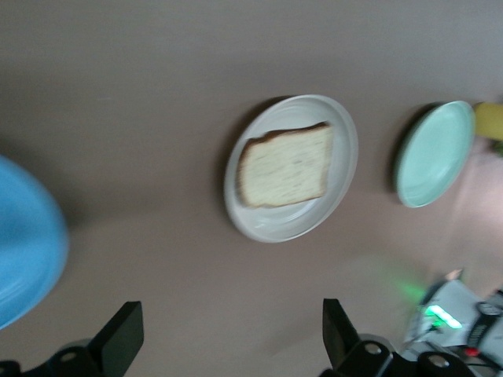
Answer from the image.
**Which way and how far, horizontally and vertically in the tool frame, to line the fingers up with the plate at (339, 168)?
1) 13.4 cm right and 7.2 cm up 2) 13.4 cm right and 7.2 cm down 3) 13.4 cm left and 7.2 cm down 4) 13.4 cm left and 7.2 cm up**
1

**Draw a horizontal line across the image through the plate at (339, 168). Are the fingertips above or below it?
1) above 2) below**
2

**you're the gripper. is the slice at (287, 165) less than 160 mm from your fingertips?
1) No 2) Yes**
1

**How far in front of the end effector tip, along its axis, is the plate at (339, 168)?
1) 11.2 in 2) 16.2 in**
1

